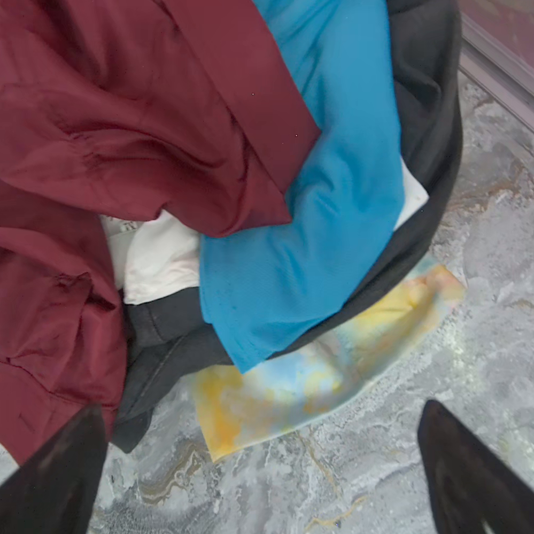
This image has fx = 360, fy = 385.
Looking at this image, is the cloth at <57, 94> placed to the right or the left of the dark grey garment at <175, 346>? left
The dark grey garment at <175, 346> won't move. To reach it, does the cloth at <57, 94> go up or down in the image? down
